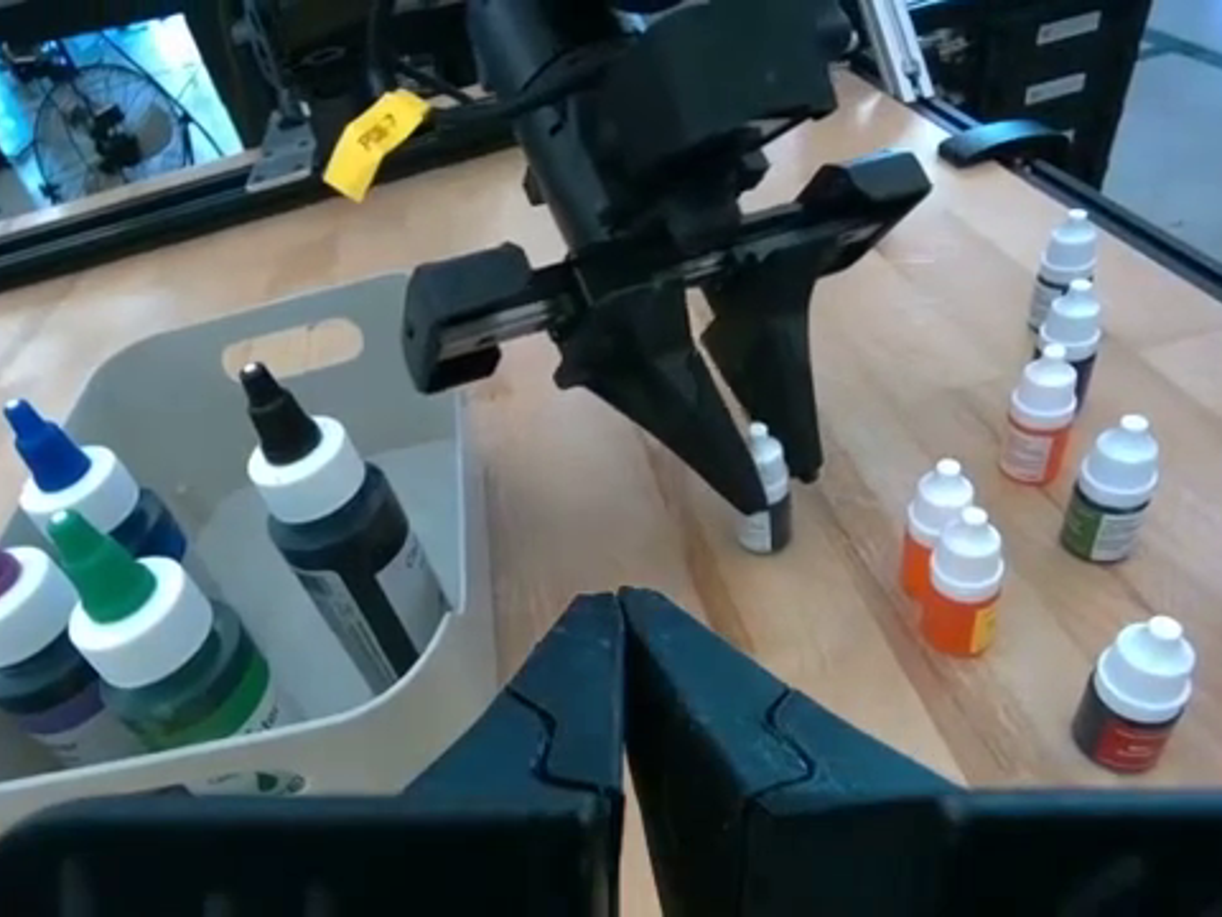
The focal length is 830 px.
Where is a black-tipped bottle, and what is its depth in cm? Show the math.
Position in the image: (337, 520)
Endpoints: (280, 551), (386, 481)
Size in the image = √((386 − 280)² + (551 − 481)²) = 127 px
Physical size ≈ 3.1 cm
Depth = focal length × physical size ÷ size in the image = 830 × 3.1 ÷ 127 = 20.3 cm
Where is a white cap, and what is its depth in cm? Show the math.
Position in the image: (1146, 663)
Endpoints: (1145, 622), (1145, 722)
Size in the image = 722 − 622 = 100 px
Physical size ≈ 2.3 cm
Depth = focal length × physical size ÷ size in the image = 830 × 2.3 ÷ 100 = 19.1 cm
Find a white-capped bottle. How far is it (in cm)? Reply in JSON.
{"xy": [1073, 243], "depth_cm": 30.3}
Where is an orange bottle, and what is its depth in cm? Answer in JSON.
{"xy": [966, 569], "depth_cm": 21.7}
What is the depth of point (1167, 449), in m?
0.278
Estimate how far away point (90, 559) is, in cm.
17.3
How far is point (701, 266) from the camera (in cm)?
26.0
